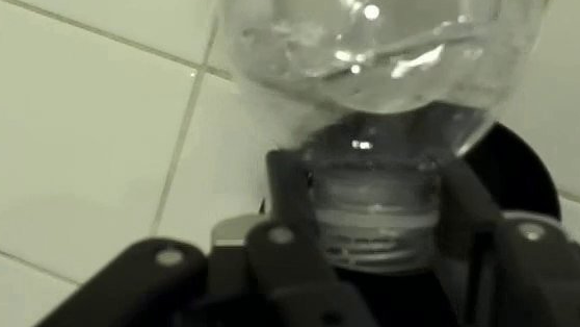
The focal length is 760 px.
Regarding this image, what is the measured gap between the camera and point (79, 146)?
12.34 inches

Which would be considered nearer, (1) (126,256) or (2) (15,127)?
(1) (126,256)

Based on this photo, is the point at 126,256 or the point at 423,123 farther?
the point at 423,123

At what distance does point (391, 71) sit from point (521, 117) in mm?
152

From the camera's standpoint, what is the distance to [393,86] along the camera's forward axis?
14.4cm

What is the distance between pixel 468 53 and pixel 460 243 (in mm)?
35

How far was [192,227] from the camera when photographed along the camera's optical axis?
0.314 meters

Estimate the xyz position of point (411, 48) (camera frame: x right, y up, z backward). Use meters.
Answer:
(0.022, 0.021, -0.141)

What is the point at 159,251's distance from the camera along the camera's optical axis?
11.9cm

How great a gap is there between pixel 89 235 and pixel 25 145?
47mm

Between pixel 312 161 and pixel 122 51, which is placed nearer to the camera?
pixel 312 161

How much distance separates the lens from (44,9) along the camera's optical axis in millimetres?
299

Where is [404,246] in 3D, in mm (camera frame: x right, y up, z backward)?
(22, -16, -154)

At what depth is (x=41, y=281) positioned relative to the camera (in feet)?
1.096

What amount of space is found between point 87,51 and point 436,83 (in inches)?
7.60

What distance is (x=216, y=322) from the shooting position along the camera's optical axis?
12.0 cm

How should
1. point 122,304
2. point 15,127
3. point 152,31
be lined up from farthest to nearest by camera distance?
point 15,127 > point 152,31 > point 122,304

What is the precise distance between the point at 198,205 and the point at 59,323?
207 millimetres

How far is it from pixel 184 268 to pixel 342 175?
46mm

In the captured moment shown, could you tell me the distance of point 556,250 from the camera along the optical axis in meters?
0.128

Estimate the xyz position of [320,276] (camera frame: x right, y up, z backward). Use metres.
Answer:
(0.004, -0.017, -0.118)

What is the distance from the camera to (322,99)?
146 millimetres

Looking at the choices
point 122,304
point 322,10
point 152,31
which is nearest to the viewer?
point 122,304
